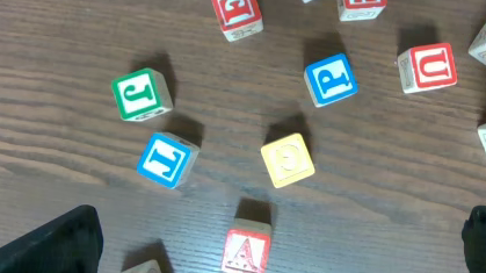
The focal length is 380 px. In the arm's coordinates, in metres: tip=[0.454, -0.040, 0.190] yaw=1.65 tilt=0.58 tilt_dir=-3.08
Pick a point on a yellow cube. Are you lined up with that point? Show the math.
Yellow cube: pixel (284, 152)
Spot straight below the gripper: (273, 172)
Offset right in the picture ≈ 0.008 m
Offset up in the picture ≈ 0.013 m
Picture right, in the arm's axes = (cos(yaw), sin(yaw)) = (cos(1.65), sin(1.65)) = (-0.079, 0.997)
Picture up, in the arm's axes = (-sin(yaw), cos(yaw)) = (-0.997, -0.079)
Move = offset right × picture right + offset up × picture up = 0.008 × (-0.079, 0.997) + 0.013 × (-0.997, -0.079) = (-0.014, 0.007) m
Goal = tip + move = (0.454, -0.040) + (-0.014, 0.007) = (0.440, -0.033) m
Distance to move = √((-0.014)² + 0.007²) = 0.016 m
Lined up (within 0.02 m)? 0.016 < 0.02, so yes
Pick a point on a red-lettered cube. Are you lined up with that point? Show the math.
Red-lettered cube: pixel (233, 0)
Spot straight below the gripper: (273, 172)
Offset right in the picture ≈ -0.029 m
Offset up in the picture ≈ 0.122 m
Picture right, in the arm's axes = (cos(yaw), sin(yaw)) = (cos(1.65), sin(1.65)) = (-0.079, 0.997)
Picture up, in the arm's axes = (-sin(yaw), cos(yaw)) = (-0.997, -0.079)
Move = offset right × picture right + offset up × picture up = -0.029 × (-0.079, 0.997) + 0.122 × (-0.997, -0.079) = (-0.119, -0.039) m
Goal = tip + move = (0.454, -0.040) + (-0.119, -0.039) = (0.335, -0.079) m
Distance to move = √((-0.119)² + (-0.039)²) = 0.125 m
Lined up (within 0.02 m)? 0.125 ≥ 0.02, so no
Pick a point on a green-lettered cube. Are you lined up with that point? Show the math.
Green-lettered cube: pixel (140, 87)
Spot straight below the gripper: (273, 172)
Offset right in the picture ≈ -0.094 m
Offset up in the picture ≈ 0.058 m
Picture right, in the arm's axes = (cos(yaw), sin(yaw)) = (cos(1.65), sin(1.65)) = (-0.079, 0.997)
Picture up, in the arm's axes = (-sin(yaw), cos(yaw)) = (-0.997, -0.079)
Move = offset right × picture right + offset up × picture up = -0.094 × (-0.079, 0.997) + 0.058 × (-0.997, -0.079) = (-0.050, -0.098) m
Goal = tip + move = (0.454, -0.040) + (-0.050, -0.098) = (0.404, -0.138) m
Distance to move = √((-0.050)² + (-0.098)²) = 0.110 m
Lined up (within 0.02 m)? 0.110 ≥ 0.02, so no
